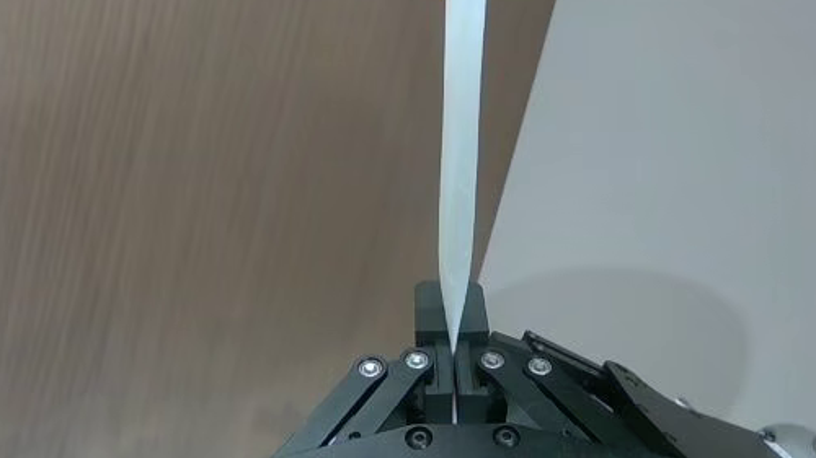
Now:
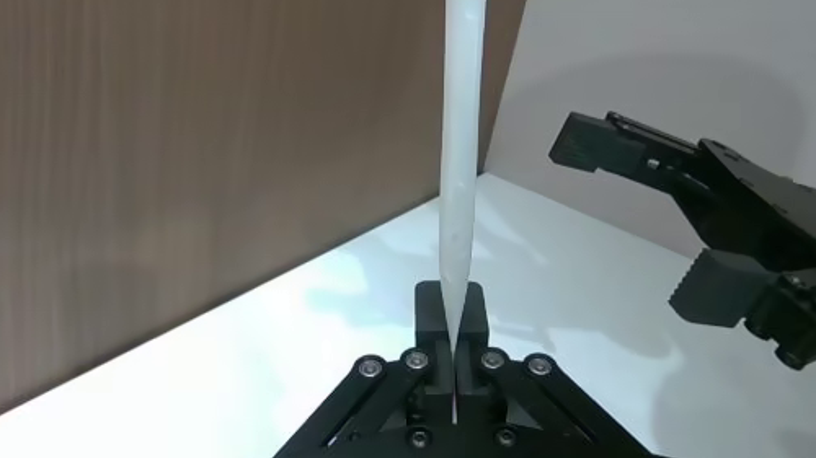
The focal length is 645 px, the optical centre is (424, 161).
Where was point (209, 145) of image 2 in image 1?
[200, 351]
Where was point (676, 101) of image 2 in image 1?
[633, 315]
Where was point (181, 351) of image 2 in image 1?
out of view
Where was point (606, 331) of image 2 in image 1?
out of view
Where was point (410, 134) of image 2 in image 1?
[384, 338]
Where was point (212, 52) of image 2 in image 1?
[215, 269]
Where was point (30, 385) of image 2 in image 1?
out of view
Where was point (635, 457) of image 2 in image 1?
on the gripper
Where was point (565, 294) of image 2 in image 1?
out of view
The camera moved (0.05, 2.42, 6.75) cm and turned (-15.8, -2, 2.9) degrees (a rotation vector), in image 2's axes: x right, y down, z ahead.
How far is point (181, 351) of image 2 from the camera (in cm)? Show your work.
In image 1: out of view, so can't triangulate
Estimated depth ≈ 45.9 cm
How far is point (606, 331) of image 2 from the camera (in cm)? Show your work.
In image 1: out of view, so can't triangulate
Estimated depth ≈ 59.9 cm
